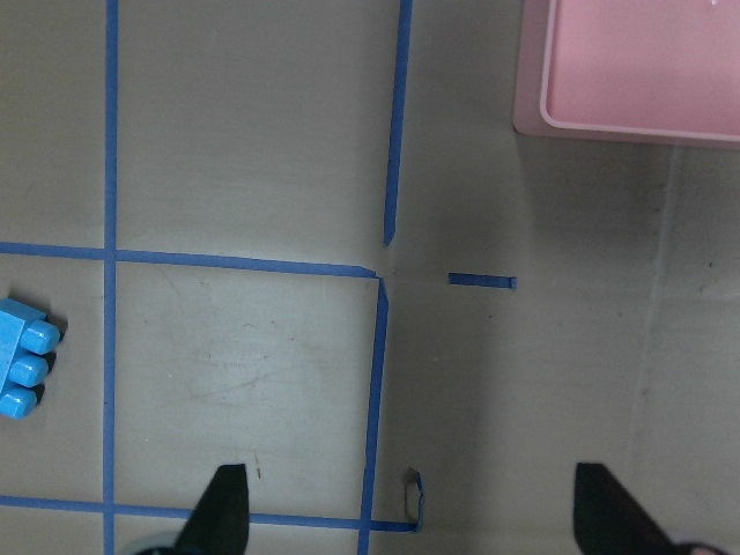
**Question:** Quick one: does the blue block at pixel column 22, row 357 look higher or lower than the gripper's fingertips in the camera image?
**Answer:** higher

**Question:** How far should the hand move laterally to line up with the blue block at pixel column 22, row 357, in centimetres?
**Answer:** left: 31.0

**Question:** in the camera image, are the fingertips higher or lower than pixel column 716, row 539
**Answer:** higher

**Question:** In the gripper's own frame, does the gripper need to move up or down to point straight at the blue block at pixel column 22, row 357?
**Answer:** down

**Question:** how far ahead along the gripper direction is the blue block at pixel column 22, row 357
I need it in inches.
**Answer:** 11.4

